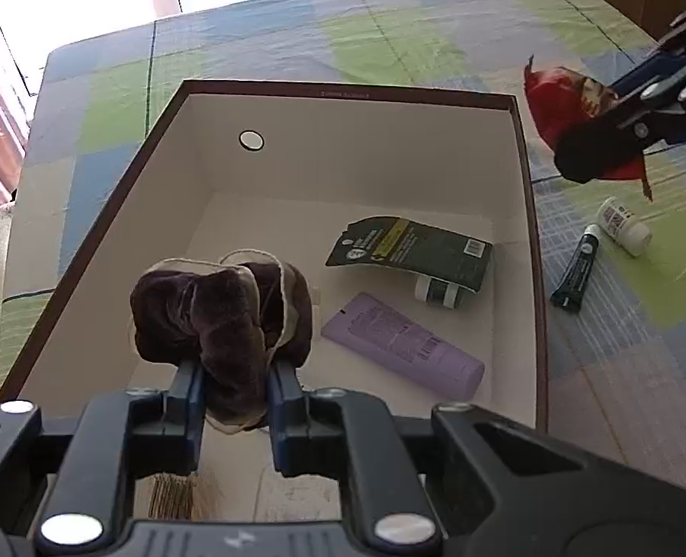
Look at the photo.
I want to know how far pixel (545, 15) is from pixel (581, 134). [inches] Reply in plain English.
roughly 24.1 in
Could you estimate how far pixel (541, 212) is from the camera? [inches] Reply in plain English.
18.4 in or so.
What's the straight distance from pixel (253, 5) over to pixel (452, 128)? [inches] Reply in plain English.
~18.6 in
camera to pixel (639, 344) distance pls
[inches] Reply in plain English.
Its depth is about 15.0 in.
